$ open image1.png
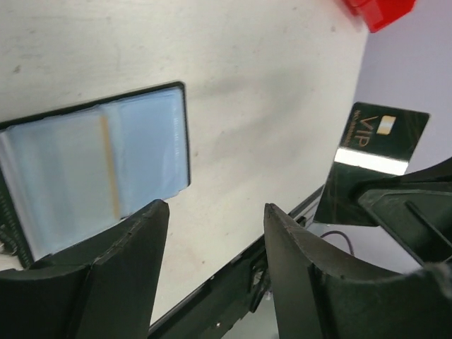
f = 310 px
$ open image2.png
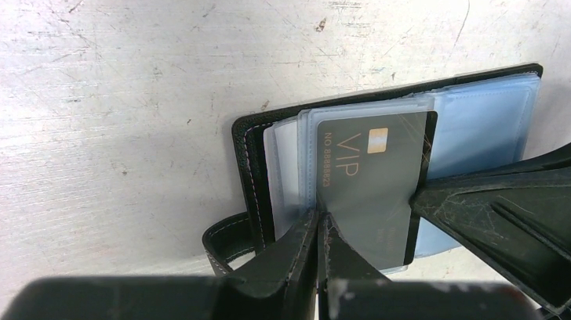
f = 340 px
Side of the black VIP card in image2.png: right.
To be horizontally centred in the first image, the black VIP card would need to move left.
